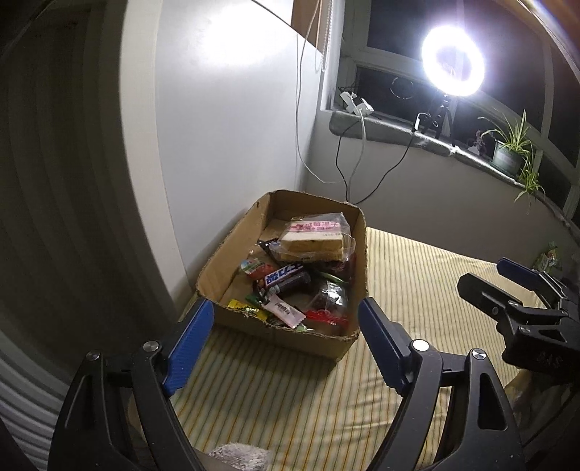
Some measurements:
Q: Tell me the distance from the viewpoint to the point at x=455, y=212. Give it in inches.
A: 24.8 inches.
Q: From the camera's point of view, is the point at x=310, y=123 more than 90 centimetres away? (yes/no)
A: No.
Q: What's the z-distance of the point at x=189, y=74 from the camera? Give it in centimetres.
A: 15.5 centimetres.
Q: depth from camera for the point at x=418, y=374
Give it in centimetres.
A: 5.4 centimetres.
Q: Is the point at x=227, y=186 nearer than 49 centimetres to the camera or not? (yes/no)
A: Yes.
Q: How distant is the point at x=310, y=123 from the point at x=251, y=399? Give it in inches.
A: 26.6 inches.
